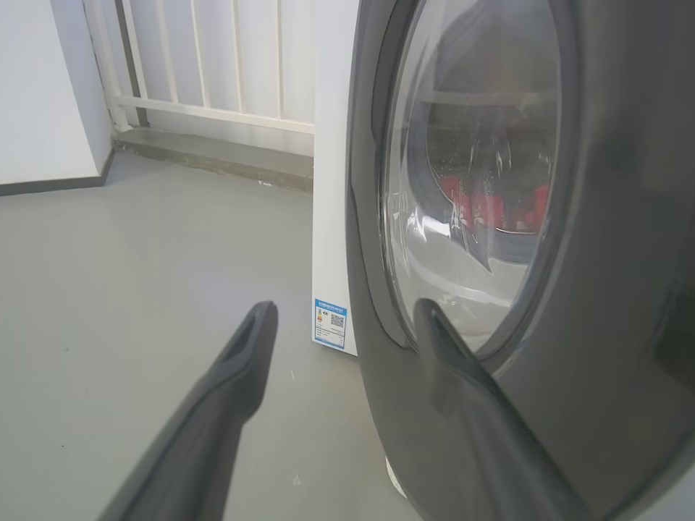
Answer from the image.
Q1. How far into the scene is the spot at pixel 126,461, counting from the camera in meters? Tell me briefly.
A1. Looks like 0.53 m.

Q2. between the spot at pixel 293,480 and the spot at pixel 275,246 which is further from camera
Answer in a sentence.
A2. The spot at pixel 275,246 is more distant.

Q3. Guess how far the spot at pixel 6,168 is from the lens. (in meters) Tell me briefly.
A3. Estimated at 1.34 m.

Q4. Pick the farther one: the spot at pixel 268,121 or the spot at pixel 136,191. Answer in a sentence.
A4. The farther one is the spot at pixel 136,191.

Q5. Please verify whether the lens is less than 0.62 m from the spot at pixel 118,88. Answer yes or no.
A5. no

